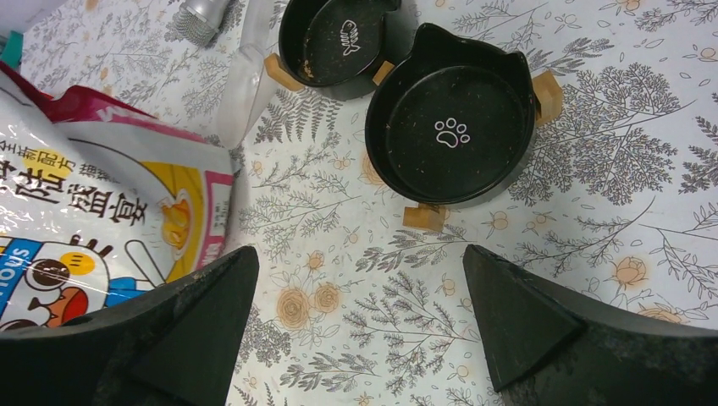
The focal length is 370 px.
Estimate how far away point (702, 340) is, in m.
0.045
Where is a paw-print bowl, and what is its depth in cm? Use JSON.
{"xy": [452, 107], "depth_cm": 30.1}
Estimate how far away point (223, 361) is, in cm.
11.4
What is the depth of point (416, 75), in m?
0.312
